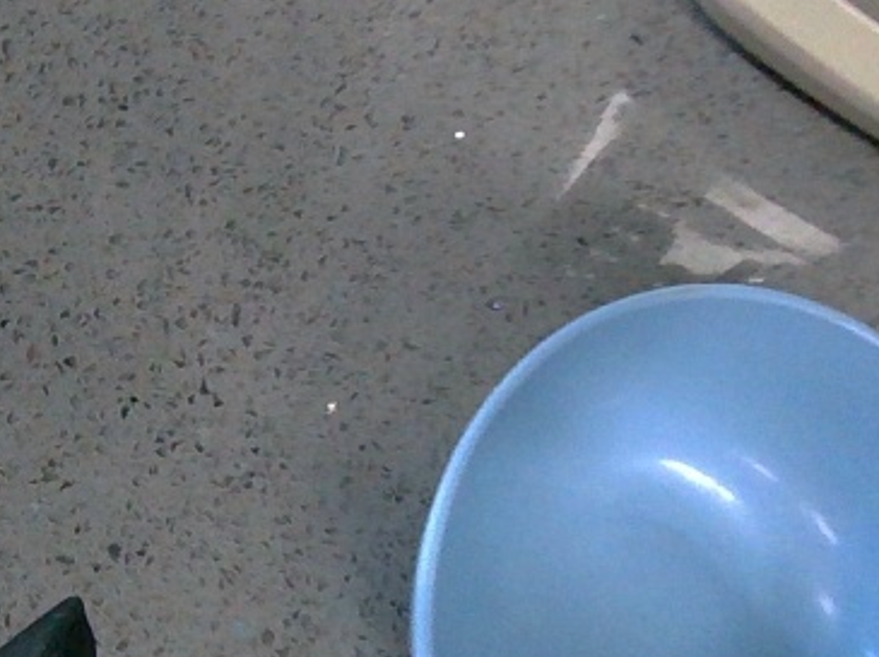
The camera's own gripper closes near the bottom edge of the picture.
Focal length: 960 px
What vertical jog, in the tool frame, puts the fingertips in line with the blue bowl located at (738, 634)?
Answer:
3.5in down
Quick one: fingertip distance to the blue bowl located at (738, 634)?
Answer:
6.0in
